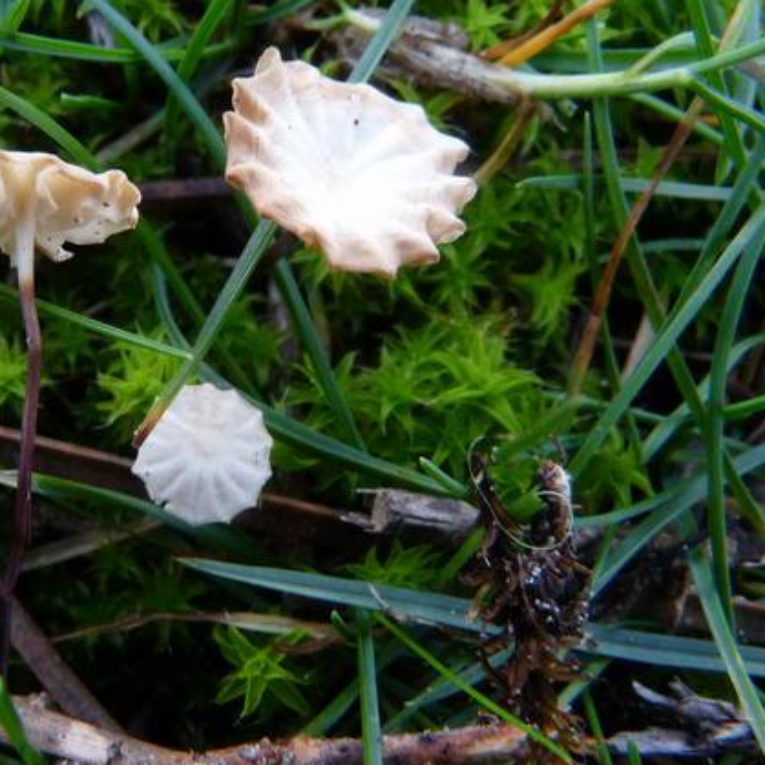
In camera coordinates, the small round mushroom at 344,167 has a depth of 10.0cm.
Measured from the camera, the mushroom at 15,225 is 9.5cm away.
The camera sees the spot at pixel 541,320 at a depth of 11.1cm.
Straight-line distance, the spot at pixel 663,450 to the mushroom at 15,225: 4.6cm.
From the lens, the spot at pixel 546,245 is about 11.3cm away.
